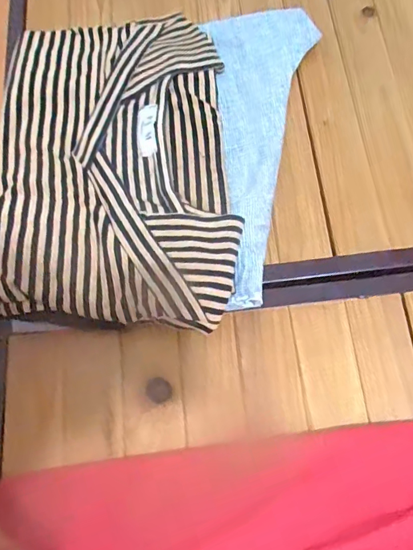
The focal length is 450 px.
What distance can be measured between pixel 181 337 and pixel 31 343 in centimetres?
13.9

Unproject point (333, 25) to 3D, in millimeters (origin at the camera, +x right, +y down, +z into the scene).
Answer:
(142, -277, 506)

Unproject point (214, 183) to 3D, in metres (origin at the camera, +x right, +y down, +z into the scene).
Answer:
(0.008, -0.081, 0.405)

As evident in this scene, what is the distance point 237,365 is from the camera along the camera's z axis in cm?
37.9

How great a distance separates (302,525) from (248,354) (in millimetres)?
138

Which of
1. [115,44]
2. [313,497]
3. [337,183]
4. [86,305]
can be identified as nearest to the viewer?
[313,497]

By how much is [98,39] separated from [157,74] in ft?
0.285

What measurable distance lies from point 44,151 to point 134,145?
0.084 m

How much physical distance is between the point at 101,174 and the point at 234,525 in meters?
0.316

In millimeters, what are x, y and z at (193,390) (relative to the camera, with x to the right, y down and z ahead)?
(-11, 97, 371)

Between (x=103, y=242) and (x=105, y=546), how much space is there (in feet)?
0.772

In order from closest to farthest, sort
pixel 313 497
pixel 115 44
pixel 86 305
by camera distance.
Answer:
pixel 313 497 → pixel 86 305 → pixel 115 44

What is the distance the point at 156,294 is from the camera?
0.361 meters

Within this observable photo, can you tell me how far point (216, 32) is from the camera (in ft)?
1.641

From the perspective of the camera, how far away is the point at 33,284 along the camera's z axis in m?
0.367

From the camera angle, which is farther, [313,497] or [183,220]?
[183,220]

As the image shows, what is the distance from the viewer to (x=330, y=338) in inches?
15.04

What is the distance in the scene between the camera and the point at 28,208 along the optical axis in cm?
40.4

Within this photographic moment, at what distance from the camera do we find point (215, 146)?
424 millimetres

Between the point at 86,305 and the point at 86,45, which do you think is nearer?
the point at 86,305

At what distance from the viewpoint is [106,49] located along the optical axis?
0.480 m

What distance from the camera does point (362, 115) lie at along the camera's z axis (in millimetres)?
459
